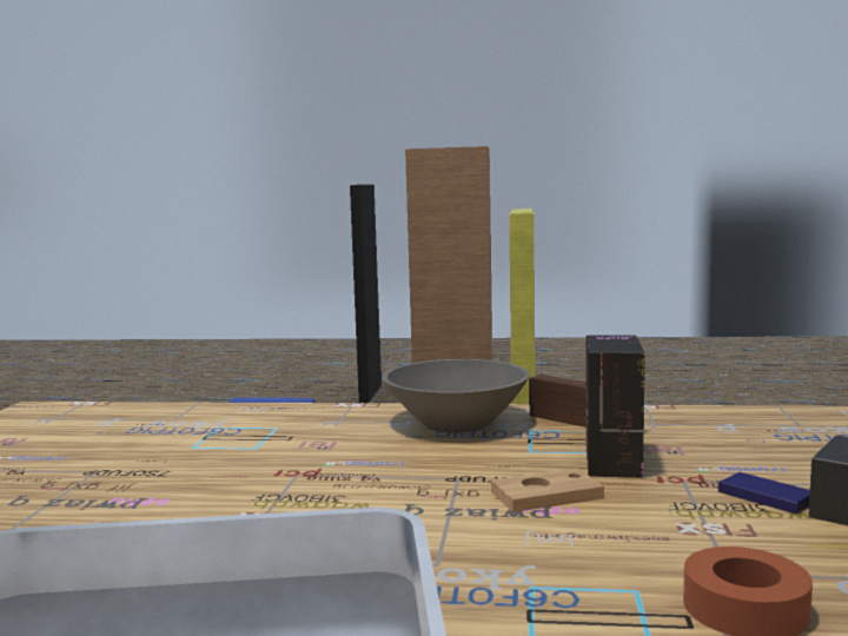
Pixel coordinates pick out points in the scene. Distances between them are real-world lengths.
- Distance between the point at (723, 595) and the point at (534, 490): 17.8 centimeters
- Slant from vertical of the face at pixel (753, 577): 0°
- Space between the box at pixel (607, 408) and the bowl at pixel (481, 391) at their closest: 6.4 centimeters
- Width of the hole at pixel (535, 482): 2.0 centimeters
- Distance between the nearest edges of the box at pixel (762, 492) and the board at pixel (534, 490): 7.9 centimeters
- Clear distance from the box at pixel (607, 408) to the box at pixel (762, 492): 5.2 centimeters
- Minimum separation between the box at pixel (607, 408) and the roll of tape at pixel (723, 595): 15.4 centimeters
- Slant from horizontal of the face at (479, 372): 56°
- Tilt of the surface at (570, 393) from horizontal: 90°
